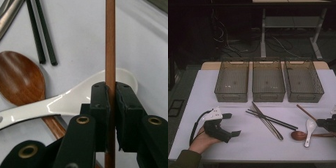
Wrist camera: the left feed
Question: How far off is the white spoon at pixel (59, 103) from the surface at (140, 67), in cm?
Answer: 8.3 centimeters.

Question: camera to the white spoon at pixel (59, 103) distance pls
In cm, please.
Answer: 13.5 centimeters.

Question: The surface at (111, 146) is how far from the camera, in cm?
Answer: 8.4 centimeters.

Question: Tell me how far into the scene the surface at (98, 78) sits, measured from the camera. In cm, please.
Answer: 13.8 centimeters.

